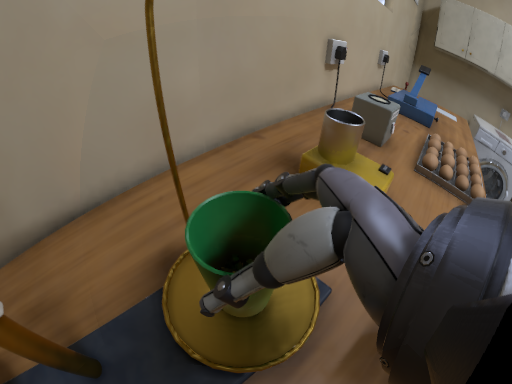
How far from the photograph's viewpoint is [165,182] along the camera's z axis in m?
0.388

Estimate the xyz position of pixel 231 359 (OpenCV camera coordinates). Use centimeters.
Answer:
(-2.2, 15.2, 16.3)

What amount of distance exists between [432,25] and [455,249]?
2633mm

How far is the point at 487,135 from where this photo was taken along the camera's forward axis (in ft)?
3.381

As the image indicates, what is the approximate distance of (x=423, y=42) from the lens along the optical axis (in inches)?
56.39

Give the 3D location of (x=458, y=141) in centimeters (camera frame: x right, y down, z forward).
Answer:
(85.7, -21.4, 66.0)

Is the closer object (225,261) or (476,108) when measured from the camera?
(225,261)

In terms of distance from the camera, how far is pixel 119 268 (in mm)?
252

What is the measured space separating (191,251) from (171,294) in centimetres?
12.1

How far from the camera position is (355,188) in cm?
8.5

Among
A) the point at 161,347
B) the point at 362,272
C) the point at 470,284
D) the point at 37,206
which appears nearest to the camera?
the point at 470,284

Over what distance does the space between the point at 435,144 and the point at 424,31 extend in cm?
202.6

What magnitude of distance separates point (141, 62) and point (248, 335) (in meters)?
0.394

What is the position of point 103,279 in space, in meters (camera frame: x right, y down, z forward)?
(-0.203, 0.116, 0.235)

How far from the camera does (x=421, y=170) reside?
1.429 ft

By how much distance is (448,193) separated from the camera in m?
0.395

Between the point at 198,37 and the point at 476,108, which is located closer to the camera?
the point at 198,37

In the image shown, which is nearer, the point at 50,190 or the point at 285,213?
the point at 285,213

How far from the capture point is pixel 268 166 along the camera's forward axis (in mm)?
434

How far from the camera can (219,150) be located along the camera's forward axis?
474mm

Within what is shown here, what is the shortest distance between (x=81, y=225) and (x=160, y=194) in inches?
6.14

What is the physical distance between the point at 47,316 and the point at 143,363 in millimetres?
169

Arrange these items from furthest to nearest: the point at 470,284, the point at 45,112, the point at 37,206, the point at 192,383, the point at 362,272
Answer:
the point at 37,206 → the point at 45,112 → the point at 192,383 → the point at 362,272 → the point at 470,284
